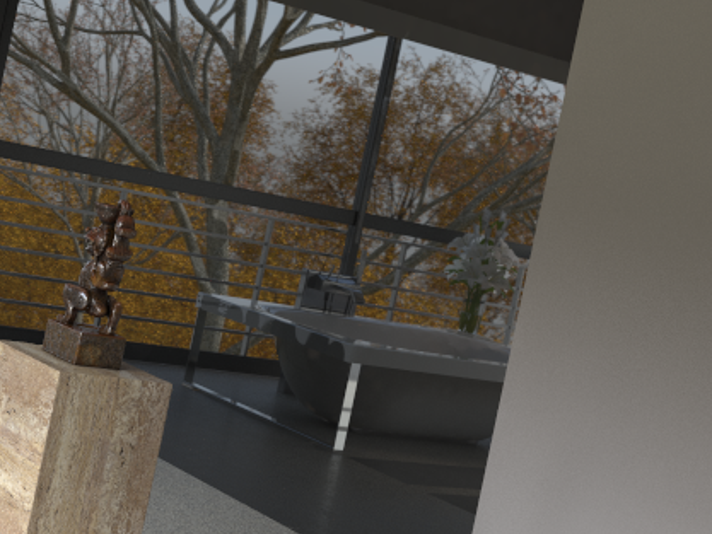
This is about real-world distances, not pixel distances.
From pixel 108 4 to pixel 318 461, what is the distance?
265cm

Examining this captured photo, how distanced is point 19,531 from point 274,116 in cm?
281

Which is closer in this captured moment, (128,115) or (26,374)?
(26,374)

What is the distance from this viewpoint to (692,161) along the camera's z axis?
424 centimetres

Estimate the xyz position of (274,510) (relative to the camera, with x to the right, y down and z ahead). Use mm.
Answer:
(-295, 862, 5436)

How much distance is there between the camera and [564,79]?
4.64 metres

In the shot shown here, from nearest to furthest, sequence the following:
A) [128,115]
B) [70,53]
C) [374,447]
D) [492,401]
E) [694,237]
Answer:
[694,237]
[492,401]
[374,447]
[128,115]
[70,53]

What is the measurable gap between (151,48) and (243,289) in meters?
1.36

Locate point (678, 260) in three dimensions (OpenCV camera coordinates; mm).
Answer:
(866, -23, 4236)

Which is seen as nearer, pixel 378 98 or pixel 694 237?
pixel 694 237

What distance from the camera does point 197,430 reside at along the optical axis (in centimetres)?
586

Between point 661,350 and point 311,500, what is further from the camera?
point 311,500

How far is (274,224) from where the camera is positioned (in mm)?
5657

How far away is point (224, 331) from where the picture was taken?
581cm

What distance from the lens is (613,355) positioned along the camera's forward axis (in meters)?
4.37

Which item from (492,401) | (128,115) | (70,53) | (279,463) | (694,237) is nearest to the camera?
(694,237)

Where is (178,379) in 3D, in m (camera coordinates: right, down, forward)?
(-0.70, 0.45, 6.01)

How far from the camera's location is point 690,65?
4.29 m

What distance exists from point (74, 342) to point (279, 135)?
8.20 ft

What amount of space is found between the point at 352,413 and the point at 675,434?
4.32ft

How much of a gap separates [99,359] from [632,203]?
1.74m

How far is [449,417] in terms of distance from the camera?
4.83m

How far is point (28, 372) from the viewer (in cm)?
328
